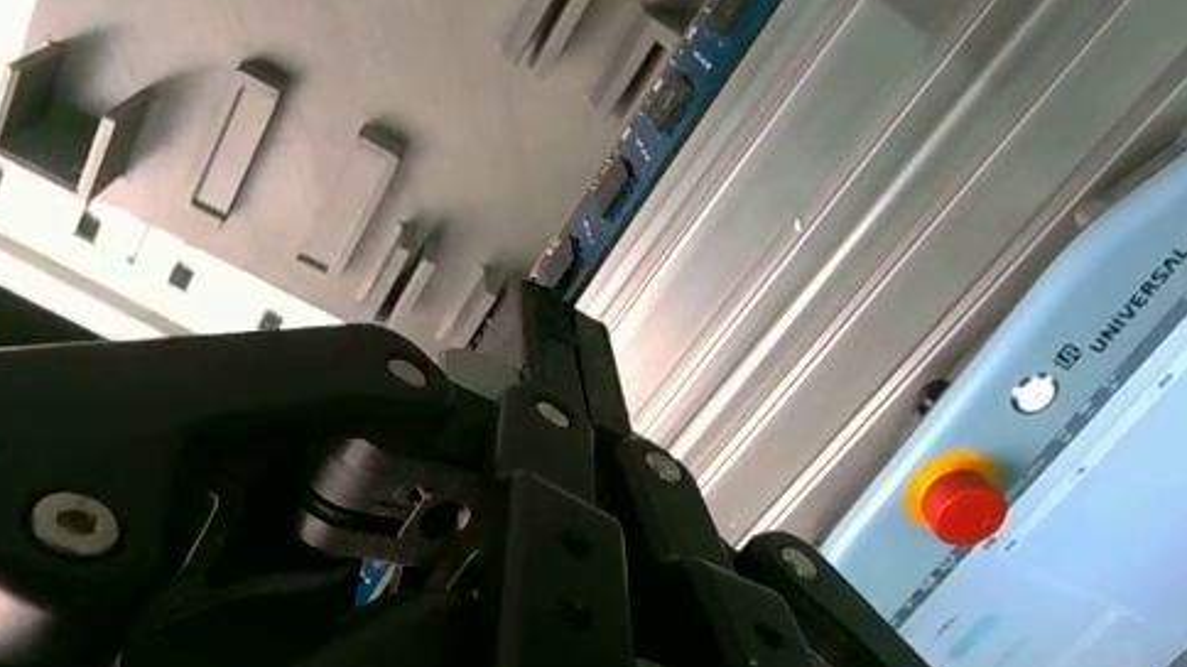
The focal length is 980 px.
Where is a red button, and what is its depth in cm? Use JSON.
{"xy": [965, 503], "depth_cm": 36.8}
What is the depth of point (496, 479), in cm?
10.7
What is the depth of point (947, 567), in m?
0.41
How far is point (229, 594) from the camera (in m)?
0.10
